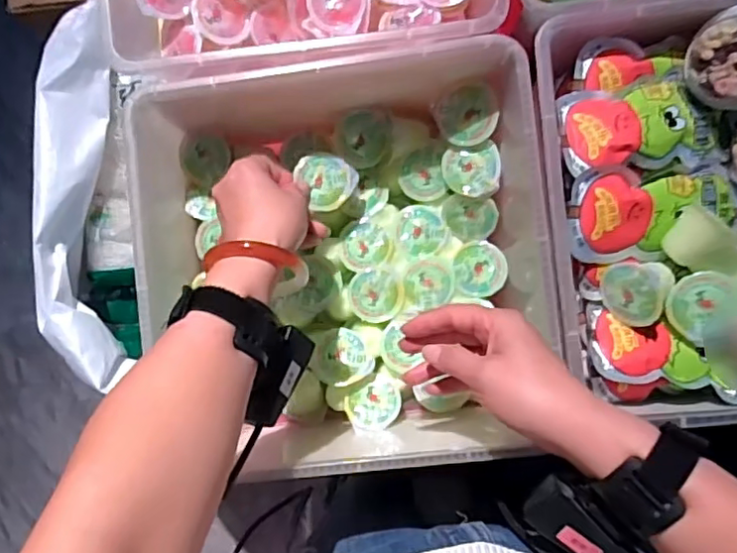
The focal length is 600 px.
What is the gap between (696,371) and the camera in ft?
1.45

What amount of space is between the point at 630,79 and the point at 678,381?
22.3cm

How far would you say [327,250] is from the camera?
1.777ft

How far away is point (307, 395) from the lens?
0.54 m

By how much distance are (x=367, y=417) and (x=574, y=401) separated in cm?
21.4

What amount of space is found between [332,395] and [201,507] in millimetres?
243

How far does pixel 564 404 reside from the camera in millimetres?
339

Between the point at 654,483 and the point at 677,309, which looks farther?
the point at 677,309

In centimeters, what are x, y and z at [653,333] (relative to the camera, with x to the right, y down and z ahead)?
(20.6, 4.2, 44.6)

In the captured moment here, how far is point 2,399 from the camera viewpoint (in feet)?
4.27

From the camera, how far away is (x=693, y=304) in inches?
17.06

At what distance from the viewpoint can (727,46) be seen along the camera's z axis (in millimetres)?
439

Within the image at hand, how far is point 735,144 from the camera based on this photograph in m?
0.46

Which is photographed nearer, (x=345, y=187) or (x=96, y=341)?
(x=345, y=187)

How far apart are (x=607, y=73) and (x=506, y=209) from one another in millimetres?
126

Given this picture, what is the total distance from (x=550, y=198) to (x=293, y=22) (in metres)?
0.27

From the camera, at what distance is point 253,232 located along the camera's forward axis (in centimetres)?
40.1

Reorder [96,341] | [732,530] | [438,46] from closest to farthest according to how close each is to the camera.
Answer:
1. [732,530]
2. [438,46]
3. [96,341]

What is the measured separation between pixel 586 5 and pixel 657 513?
33.9cm

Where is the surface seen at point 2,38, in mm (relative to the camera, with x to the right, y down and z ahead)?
(-782, -507, 1272)

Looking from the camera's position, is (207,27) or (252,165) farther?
(207,27)

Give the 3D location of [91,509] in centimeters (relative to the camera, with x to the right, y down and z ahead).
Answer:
(-12.1, 10.2, 25.4)

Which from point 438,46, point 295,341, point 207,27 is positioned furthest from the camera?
point 207,27
